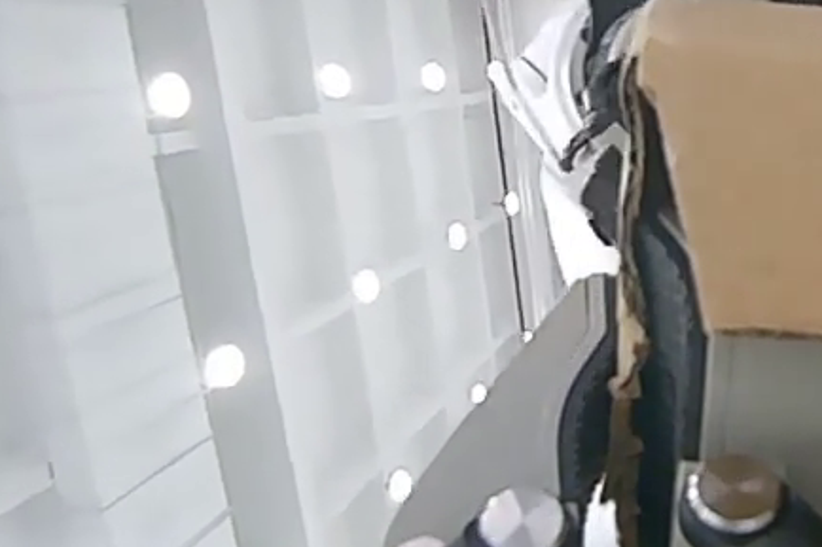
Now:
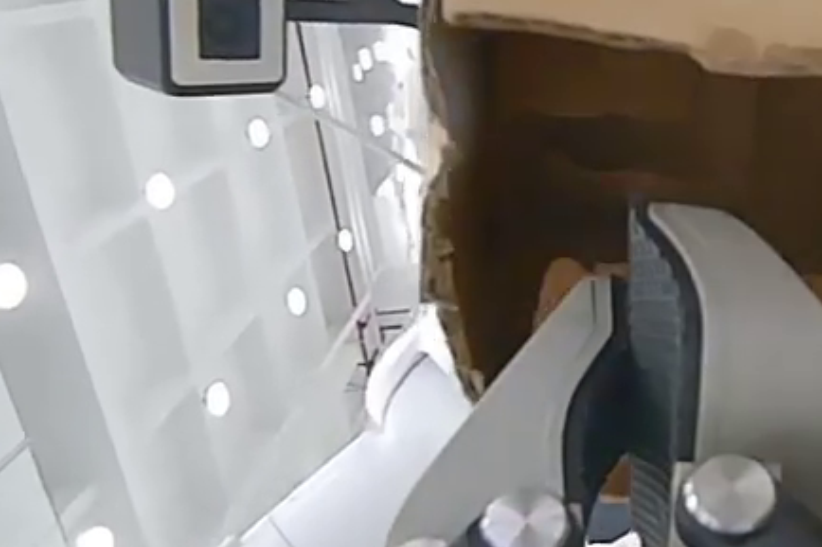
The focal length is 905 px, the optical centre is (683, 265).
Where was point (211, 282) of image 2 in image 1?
[402, 372]
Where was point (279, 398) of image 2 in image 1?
hidden
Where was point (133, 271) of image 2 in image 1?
[335, 357]
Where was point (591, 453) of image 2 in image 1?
on the gripper
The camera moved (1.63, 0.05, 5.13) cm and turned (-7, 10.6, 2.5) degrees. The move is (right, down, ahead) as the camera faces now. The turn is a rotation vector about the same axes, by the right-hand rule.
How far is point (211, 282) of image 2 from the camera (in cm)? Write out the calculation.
In image 1: (402, 372)
Lens distortion: too large to triangulate
Depth by eye ~ 557.0 cm
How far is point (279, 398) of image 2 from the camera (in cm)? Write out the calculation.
In image 1: hidden, so can't triangulate
Depth by eye ~ 614.4 cm
